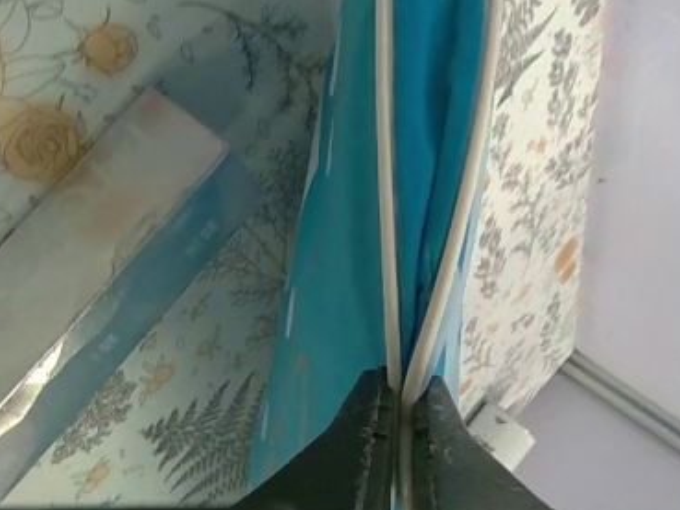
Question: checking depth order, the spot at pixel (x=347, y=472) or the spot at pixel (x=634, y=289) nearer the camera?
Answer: Closer: the spot at pixel (x=347, y=472)

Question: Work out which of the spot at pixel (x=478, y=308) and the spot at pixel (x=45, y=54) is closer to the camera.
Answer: Going with the spot at pixel (x=45, y=54).

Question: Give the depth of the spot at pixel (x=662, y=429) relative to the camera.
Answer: Maybe 85.6 cm.

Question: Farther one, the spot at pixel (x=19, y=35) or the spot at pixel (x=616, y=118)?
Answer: The spot at pixel (x=616, y=118), by depth.

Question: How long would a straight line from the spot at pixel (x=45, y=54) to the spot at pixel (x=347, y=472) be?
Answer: Estimated: 19.9 cm.

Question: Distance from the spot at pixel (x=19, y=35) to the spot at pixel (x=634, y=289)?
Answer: I get 64.7 cm.

